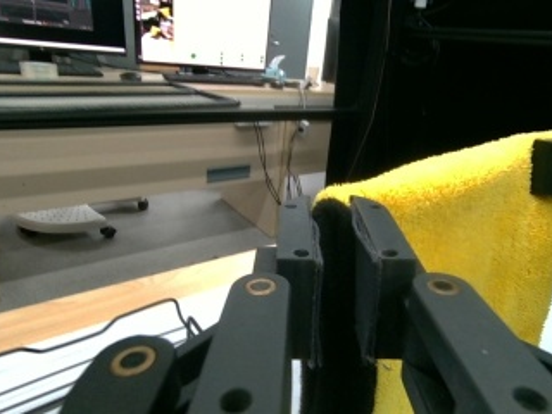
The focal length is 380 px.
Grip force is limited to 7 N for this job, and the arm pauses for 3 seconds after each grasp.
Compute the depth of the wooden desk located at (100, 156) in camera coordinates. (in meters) In camera coordinates, the wooden desk located at (100, 156) has a depth of 1.34 meters.
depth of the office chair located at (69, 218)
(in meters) Measured from the camera, the office chair located at (69, 218) is 1.68 meters away.
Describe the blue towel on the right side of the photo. The towel on the right is yellow, not blue, and has a fuzzy texture.
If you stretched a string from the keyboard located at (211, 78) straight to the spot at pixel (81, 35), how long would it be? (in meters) In the real scene, the keyboard located at (211, 78) and the spot at pixel (81, 35) are separated by 0.52 meters, point to point.
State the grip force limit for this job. The grip force limit is 7 N.
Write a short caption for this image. Robot gripper beside a fuzzy yellow cloth
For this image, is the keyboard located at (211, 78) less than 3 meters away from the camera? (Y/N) Y
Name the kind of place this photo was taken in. An office or lab workspace
